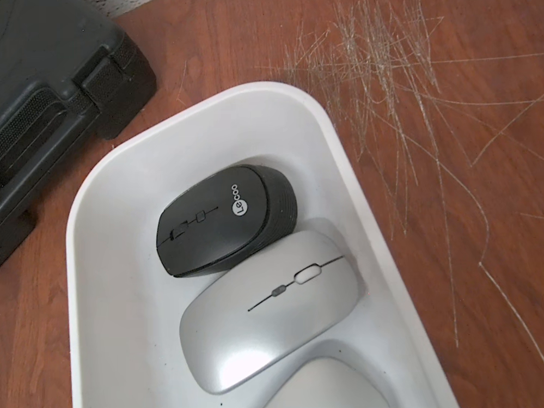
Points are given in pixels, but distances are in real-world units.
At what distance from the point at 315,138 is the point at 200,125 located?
7.3cm

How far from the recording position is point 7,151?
0.288m

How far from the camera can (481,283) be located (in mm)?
208

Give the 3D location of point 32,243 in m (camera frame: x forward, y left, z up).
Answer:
(0.295, 0.209, -0.032)

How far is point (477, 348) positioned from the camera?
0.195 metres

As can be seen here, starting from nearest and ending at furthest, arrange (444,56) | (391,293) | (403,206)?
1. (391,293)
2. (403,206)
3. (444,56)

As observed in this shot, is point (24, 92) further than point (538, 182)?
Yes

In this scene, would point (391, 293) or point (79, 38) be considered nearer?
point (391, 293)

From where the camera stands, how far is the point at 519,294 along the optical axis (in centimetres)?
20.2

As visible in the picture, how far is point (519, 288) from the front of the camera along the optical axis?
20.3 centimetres

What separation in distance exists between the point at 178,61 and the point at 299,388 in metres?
0.279

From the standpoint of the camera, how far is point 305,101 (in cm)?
20.3

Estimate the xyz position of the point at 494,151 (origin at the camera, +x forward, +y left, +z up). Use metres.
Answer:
(0.237, -0.129, 0.027)

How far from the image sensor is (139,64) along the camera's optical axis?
30.4cm

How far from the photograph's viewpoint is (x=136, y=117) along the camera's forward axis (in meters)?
0.324

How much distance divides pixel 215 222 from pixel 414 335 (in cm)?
12.9

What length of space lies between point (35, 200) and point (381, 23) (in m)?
0.319

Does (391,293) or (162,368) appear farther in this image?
(162,368)

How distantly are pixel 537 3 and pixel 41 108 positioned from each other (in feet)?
1.197

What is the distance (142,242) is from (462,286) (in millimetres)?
204

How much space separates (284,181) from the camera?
240mm

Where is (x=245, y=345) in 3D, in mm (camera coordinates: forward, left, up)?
(196, 16, -73)

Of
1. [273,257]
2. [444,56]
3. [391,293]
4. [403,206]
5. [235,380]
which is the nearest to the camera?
[391,293]
